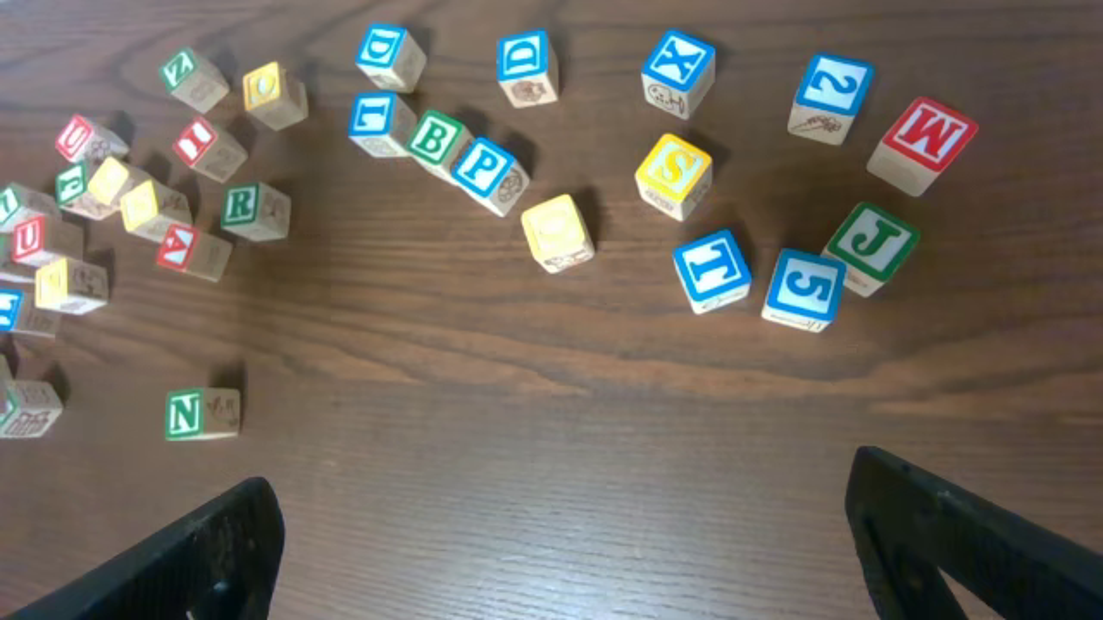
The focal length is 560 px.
The blue-framed cube at (714, 274) has a width of 3.1 cm.
From the viewpoint of this photo, the blue-framed cube at (714, 274) is 27.3 cm away.
The real-world width of the pale-yellow-topped cube at (557, 235) is close to 3.2 cm.
The direct distance between the blue-framed cube at (714, 274) and the pale-yellow-topped cube at (557, 235) works out to 8.4 cm.
